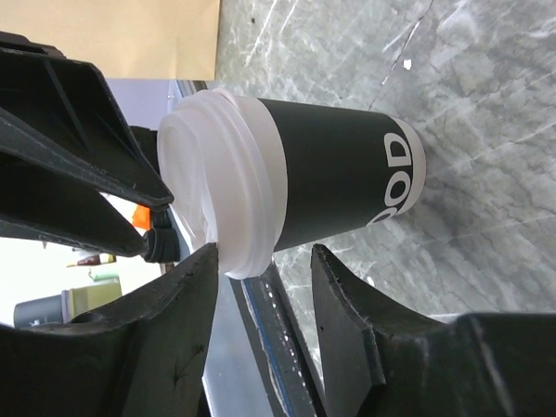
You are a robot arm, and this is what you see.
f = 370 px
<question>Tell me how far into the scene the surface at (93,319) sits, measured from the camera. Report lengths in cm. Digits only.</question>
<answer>7.2</answer>
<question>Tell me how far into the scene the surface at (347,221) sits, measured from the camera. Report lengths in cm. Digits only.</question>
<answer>17.9</answer>
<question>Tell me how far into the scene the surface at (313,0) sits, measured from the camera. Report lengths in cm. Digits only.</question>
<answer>27.9</answer>
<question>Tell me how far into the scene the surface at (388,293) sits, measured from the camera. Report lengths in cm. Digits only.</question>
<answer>24.2</answer>
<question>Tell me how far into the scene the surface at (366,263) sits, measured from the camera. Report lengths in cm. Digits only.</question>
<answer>25.9</answer>
